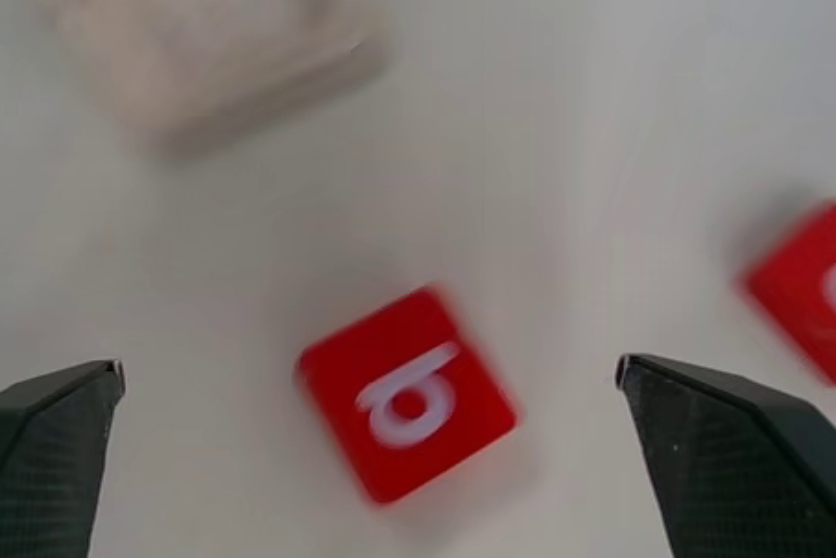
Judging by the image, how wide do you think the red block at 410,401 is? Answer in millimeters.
31
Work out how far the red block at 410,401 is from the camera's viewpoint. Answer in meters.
0.131
